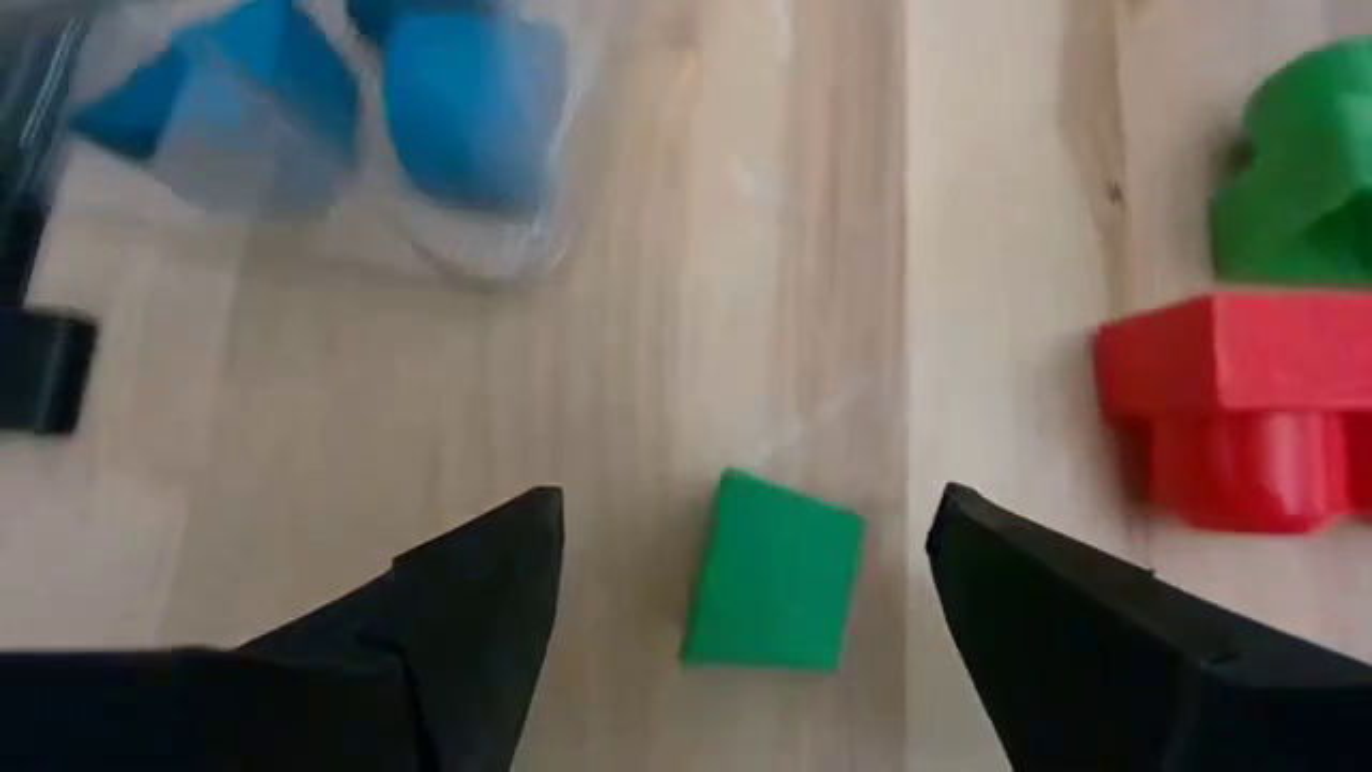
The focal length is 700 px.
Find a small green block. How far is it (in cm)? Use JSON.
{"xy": [772, 575], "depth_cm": 11.9}
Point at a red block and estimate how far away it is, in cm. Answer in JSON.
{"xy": [1244, 408], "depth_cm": 10.5}
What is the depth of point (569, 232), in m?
0.14
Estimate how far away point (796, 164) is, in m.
0.15
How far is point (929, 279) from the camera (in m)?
0.14
